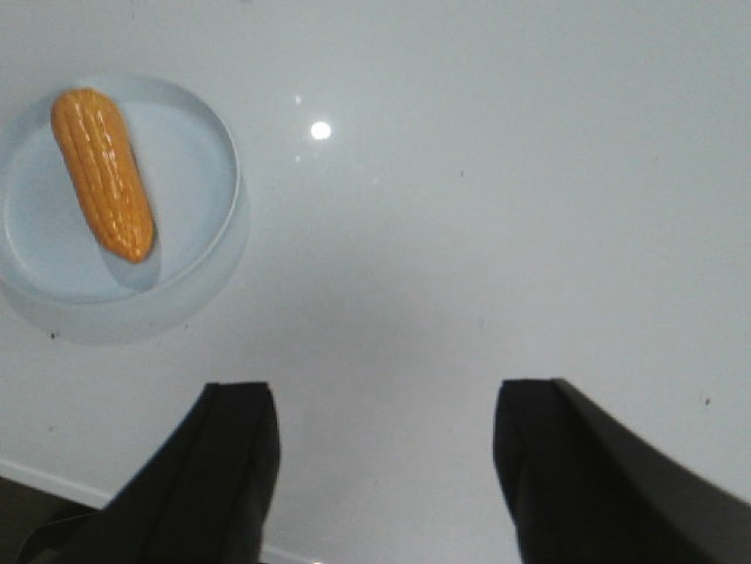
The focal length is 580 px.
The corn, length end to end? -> I'd put the corn at 12.7 centimeters.
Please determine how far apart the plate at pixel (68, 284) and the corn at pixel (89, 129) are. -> Close to 10.6 centimeters.
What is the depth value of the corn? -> The depth is 39.3 centimeters.
